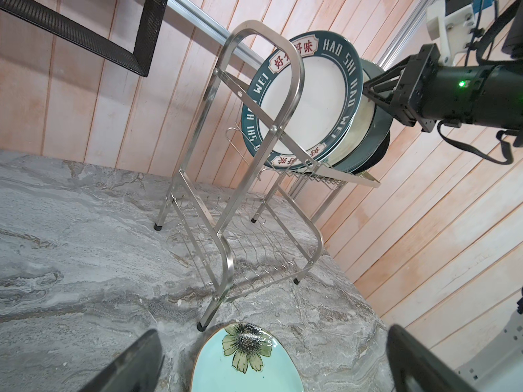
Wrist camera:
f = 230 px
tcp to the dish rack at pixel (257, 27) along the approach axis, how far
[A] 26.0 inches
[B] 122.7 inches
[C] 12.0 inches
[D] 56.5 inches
C

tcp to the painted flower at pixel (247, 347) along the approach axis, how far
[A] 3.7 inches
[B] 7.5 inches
B

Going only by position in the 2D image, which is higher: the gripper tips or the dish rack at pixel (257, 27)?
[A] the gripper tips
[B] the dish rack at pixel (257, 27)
B

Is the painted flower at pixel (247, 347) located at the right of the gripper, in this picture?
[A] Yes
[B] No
B

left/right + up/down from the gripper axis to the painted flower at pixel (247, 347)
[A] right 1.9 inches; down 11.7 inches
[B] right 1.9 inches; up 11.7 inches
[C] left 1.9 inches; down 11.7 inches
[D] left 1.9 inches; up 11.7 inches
C

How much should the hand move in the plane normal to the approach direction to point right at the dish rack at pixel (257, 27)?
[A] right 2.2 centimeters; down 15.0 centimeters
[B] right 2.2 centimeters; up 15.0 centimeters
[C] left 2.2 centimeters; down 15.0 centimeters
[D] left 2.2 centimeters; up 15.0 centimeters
D

